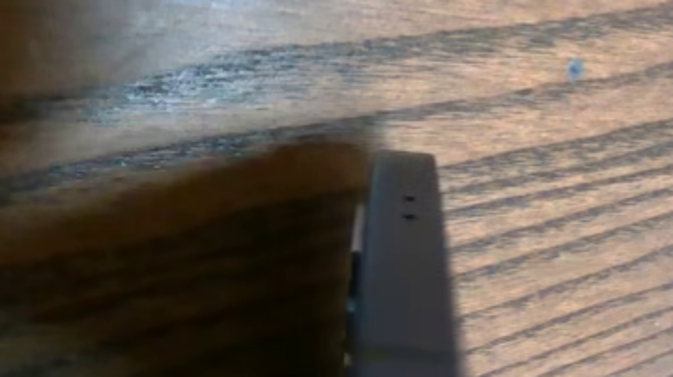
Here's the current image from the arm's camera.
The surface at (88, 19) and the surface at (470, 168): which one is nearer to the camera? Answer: the surface at (88, 19)
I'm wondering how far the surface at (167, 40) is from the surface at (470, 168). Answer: ~52mm
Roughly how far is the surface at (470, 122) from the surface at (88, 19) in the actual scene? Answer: ~57mm
